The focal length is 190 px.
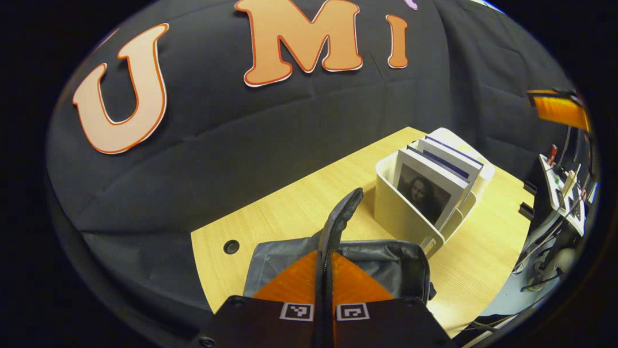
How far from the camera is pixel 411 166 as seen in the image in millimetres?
331

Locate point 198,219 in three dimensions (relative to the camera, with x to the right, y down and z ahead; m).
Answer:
(-0.374, 0.168, 0.522)

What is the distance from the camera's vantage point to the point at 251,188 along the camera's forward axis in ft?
1.90

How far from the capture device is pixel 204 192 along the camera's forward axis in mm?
481

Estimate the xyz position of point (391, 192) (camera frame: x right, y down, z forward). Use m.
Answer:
(0.176, 0.045, 0.362)

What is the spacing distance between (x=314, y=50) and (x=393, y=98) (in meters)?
0.47

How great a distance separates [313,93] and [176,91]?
36.3 cm

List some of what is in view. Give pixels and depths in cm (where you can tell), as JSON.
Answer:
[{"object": "light wooden worktop", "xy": [298, 208], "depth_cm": 57.5}, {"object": "white bookshelf", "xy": [398, 214], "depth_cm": 36.9}, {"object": "black strap", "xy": [339, 223]}]

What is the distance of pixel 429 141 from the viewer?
0.35 meters

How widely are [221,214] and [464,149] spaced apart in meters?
0.85

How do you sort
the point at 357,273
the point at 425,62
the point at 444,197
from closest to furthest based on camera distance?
the point at 357,273, the point at 444,197, the point at 425,62

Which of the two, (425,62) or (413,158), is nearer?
(413,158)

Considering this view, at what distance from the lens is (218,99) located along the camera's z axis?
0.35 m

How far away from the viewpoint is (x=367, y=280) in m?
0.09

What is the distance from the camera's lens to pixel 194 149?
391 mm

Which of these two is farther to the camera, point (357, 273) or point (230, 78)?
point (230, 78)

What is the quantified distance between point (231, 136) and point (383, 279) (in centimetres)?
51.6

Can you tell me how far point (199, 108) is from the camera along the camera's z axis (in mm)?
337
